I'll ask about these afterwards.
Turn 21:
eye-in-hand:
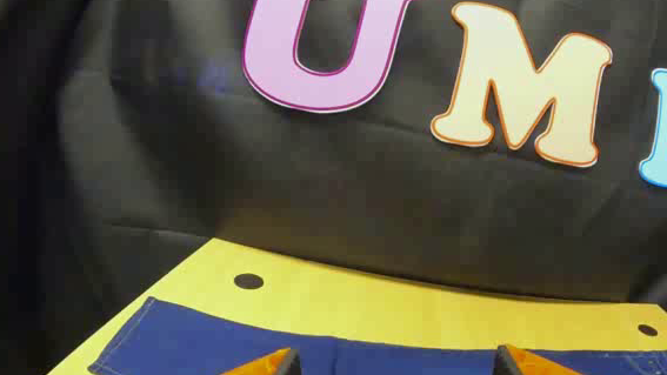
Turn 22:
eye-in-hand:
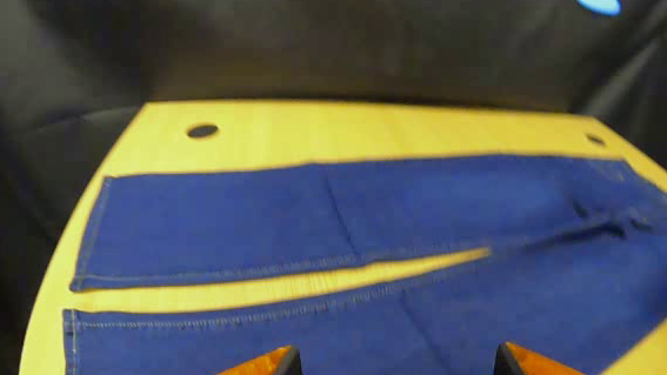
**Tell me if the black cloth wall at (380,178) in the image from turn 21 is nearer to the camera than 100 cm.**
yes

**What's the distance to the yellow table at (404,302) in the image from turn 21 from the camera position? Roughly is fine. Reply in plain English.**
The camera sees the yellow table at (404,302) in the image from turn 21 at a depth of 59 cm.

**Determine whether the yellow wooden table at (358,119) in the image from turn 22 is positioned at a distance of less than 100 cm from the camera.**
yes

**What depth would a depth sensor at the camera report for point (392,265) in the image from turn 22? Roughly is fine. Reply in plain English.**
The distance from the camera to point (392,265) in the image from turn 22 is 35 cm.

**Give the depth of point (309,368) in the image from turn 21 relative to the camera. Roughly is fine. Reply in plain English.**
The z-distance from the camera to point (309,368) in the image from turn 21 is 40 cm.

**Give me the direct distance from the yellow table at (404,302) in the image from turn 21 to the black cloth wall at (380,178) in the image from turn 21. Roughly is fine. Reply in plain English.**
Straight-line distance, the yellow table at (404,302) in the image from turn 21 to the black cloth wall at (380,178) in the image from turn 21: 24 cm.

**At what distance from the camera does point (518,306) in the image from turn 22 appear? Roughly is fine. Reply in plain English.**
The depth of point (518,306) in the image from turn 22 is 30 cm.

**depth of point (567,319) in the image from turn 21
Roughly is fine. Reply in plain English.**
Point (567,319) in the image from turn 21 sits 54 cm from the camera.

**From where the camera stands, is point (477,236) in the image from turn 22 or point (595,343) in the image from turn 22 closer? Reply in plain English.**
The nearer to the camera, of point (477,236) in the image from turn 22 and point (595,343) in the image from turn 22, is point (595,343) in the image from turn 22.

